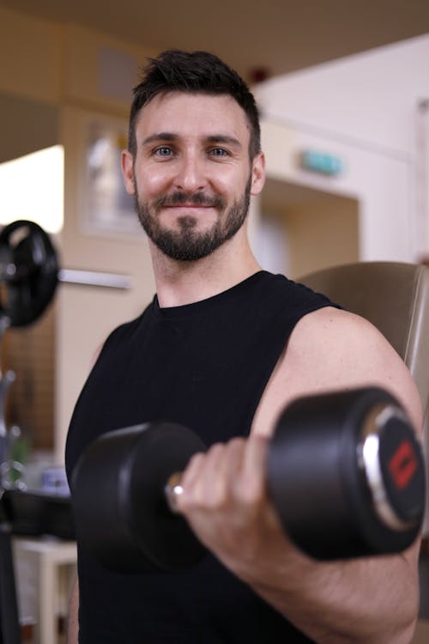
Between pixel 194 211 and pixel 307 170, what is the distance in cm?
374

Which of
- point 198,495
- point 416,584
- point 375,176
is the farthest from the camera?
point 375,176

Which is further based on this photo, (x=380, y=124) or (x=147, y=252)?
(x=380, y=124)

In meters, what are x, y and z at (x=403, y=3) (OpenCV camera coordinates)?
(0.72, -1.22, 3.18)

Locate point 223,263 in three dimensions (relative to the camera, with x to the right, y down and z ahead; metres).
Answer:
(0.01, -0.09, 1.22)

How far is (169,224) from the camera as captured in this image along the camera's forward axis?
123cm

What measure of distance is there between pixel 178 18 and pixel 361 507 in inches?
125

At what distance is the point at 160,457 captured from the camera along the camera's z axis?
69 cm

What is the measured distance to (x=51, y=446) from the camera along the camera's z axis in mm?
3428

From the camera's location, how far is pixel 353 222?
5.26 metres

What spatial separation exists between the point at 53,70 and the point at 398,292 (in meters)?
2.71

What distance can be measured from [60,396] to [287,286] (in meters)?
2.43

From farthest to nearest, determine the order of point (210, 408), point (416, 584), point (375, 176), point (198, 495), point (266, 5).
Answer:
1. point (375, 176)
2. point (266, 5)
3. point (210, 408)
4. point (416, 584)
5. point (198, 495)

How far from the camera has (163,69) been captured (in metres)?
1.23

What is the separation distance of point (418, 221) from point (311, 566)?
204 inches

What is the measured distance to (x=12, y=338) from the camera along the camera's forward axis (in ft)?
10.9

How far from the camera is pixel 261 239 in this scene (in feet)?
17.9

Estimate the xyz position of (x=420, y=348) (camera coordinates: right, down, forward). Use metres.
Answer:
(0.29, 0.04, 1.16)

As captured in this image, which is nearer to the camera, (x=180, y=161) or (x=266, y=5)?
(x=180, y=161)

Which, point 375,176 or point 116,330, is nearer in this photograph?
point 116,330

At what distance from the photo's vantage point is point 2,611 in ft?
6.67

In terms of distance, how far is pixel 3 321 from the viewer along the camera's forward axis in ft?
8.22

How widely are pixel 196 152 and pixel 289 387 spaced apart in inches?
15.8
